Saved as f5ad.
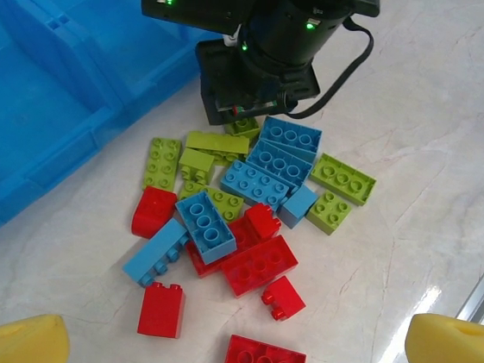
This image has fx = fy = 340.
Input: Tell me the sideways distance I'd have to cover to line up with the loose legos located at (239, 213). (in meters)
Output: Best guess: 0.005 m to the right.
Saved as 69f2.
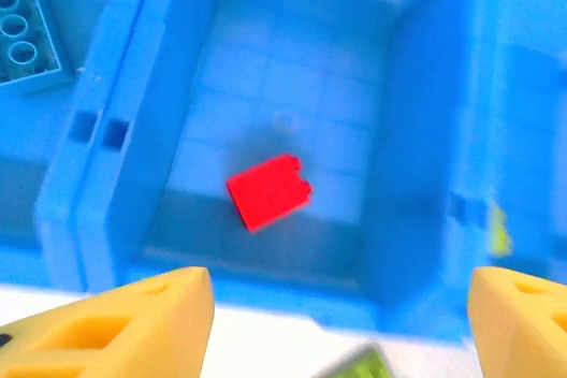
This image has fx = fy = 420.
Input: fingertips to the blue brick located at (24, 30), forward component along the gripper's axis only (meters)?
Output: Roughly 0.170 m ahead of the tips.
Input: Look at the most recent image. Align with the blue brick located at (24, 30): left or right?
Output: Confirmed: left.
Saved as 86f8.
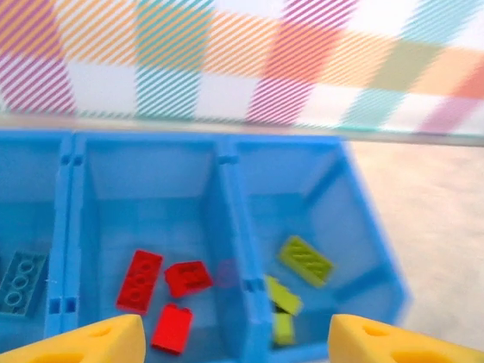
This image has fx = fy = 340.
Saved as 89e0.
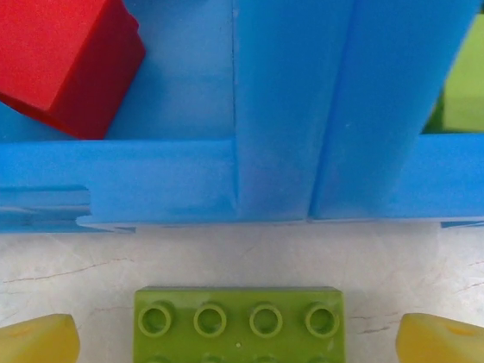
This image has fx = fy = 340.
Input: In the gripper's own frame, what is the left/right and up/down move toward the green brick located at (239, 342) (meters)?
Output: Go 0.001 m to the right and 0.009 m down.
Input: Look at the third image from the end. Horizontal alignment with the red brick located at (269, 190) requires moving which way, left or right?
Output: That's left.
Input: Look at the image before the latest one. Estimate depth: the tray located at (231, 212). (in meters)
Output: The depth is 0.328 m.
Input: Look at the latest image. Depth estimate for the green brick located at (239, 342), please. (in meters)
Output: It's roughly 0.100 m from the lens.
